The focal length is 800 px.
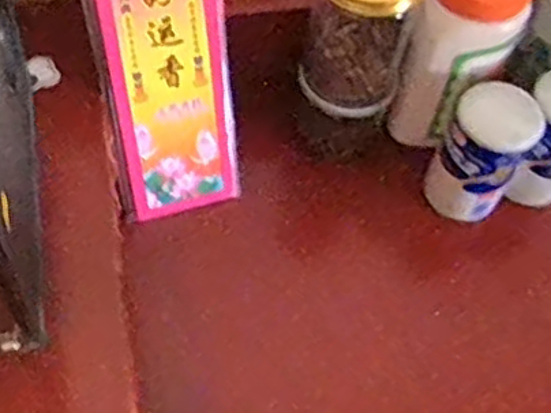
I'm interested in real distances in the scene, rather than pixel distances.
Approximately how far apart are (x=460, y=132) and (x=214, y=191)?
0.705 feet

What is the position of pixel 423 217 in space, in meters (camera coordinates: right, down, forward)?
(0.132, 0.008, 0.786)

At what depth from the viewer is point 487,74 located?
70.3 cm

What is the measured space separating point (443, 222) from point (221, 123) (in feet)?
0.772

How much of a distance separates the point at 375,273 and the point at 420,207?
0.089m

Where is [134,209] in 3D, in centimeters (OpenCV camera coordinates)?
(-12.7, 0.2, 69.9)

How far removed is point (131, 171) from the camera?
68.2cm

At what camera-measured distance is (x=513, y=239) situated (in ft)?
2.585

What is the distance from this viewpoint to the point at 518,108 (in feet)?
2.244

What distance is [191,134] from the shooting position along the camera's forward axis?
0.687 m

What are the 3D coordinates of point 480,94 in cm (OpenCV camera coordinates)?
(16.0, -9.2, 67.8)

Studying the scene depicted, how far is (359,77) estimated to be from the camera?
2.241 ft

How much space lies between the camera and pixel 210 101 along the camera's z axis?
2.210ft

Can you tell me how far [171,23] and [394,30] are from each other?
0.186 m

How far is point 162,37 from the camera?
62.2 centimetres

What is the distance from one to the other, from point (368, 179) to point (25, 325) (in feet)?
1.239

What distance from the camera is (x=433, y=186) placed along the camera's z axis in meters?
0.768
